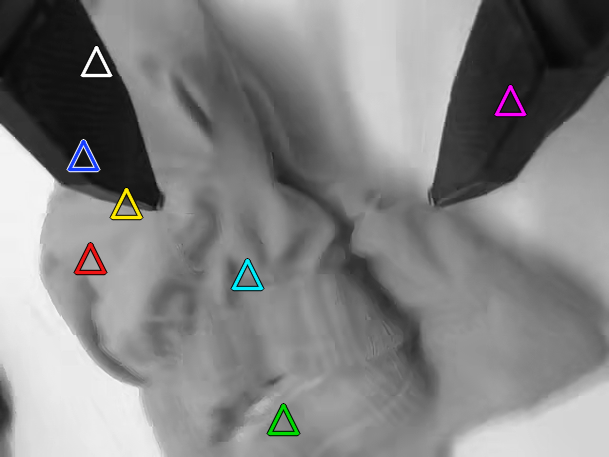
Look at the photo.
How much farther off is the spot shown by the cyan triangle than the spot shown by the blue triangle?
about 0.049 metres
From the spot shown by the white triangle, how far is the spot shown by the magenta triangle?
about 0.077 metres
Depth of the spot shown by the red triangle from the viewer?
about 0.171 metres
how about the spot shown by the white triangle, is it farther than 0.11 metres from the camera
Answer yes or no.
no
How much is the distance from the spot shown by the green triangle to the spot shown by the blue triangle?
about 0.121 metres
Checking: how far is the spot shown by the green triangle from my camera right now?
about 0.146 metres
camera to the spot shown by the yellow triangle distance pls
about 0.093 metres
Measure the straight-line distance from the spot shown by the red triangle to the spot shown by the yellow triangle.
about 0.098 metres
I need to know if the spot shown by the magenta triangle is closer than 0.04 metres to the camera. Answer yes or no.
no
